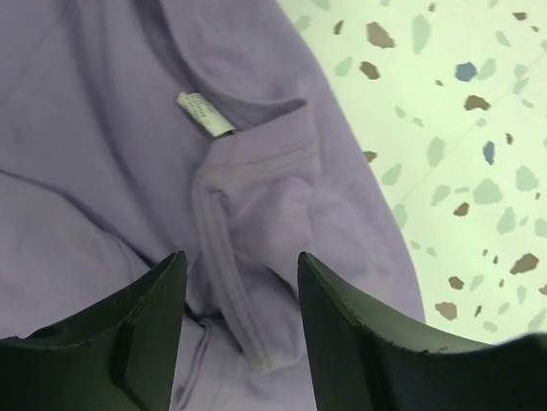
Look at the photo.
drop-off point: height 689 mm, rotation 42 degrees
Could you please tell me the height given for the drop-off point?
The height given for the drop-off point is 689 mm.

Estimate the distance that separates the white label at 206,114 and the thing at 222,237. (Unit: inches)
2.5

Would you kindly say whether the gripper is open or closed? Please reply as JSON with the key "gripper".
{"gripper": "open"}

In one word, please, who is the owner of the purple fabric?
Unknown

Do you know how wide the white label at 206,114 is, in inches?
0.5

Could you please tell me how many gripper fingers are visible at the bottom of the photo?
Two gripper fingers are visible.

